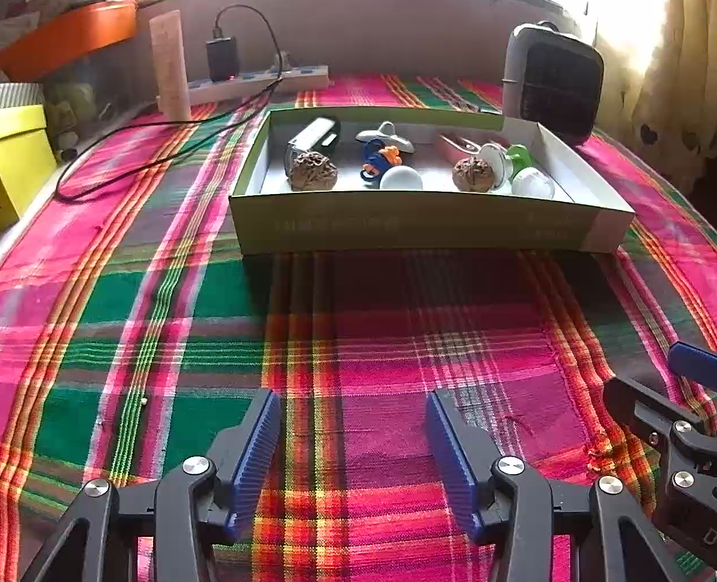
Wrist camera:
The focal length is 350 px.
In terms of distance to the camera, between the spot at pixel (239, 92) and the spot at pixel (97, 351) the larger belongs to the spot at pixel (239, 92).
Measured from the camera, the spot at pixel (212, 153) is 10.9 inches away.
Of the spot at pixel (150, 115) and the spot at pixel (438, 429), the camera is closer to the spot at pixel (438, 429).
